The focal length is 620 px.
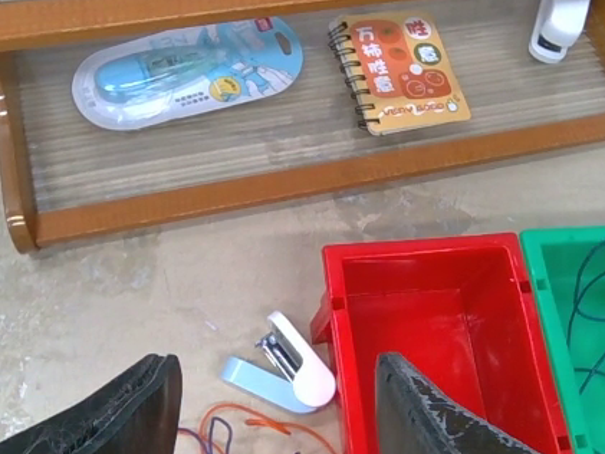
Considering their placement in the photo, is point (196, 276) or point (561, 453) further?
point (196, 276)

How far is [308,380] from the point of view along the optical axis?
37.0cm

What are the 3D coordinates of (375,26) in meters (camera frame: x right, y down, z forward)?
(0.056, -0.153, 0.484)

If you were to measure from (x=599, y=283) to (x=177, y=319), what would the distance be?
0.987 ft

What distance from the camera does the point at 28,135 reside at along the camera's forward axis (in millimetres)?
438

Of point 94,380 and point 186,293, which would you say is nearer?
point 94,380

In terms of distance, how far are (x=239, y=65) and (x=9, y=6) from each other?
19.4cm

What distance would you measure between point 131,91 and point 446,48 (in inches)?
10.14

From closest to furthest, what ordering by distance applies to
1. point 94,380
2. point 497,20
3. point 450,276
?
1. point 94,380
2. point 450,276
3. point 497,20

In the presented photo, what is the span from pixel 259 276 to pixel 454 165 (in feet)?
0.535

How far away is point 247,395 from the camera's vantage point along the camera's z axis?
0.388m

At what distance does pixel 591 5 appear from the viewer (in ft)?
1.746

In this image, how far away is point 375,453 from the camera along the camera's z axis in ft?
1.071

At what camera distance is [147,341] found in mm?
394

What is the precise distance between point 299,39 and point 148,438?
0.420 meters

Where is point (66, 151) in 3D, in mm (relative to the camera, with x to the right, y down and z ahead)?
(-165, -52, 437)

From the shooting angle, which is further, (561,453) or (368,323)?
(368,323)

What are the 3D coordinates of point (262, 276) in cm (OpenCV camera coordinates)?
(-2.7, 3.4, 42.1)

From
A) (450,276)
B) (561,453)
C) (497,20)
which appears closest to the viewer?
(561,453)

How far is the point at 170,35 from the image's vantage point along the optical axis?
464 millimetres

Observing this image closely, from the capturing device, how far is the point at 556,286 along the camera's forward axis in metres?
0.429

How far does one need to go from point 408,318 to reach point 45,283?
242mm

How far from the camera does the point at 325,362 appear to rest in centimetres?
39.5
